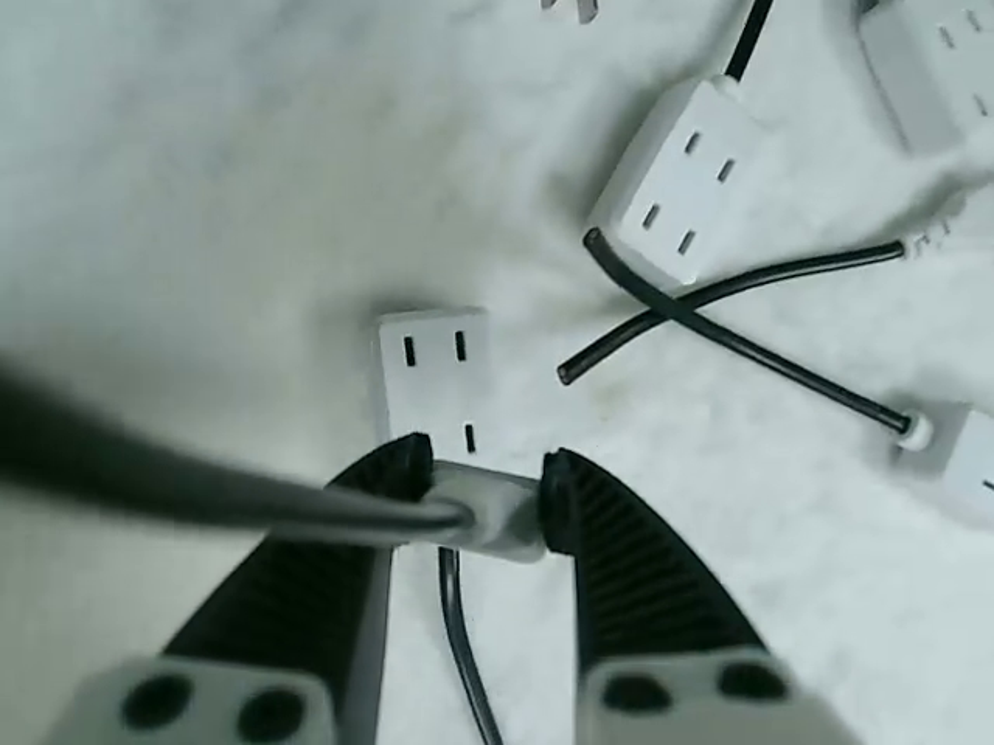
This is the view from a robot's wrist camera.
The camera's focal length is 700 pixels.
The white plug at (674, 200): how long?
A) 0.052 metres
B) 0.019 metres
C) 0.032 metres
A
Give the depth of the white plug at (674, 200) relative to the camera.
A) 0.717 metres
B) 0.291 metres
C) 0.456 metres
D) 0.185 metres
D
will need to grip the white plug at (674, 200), how wide is it
A) 0.058 metres
B) 0.037 metres
B
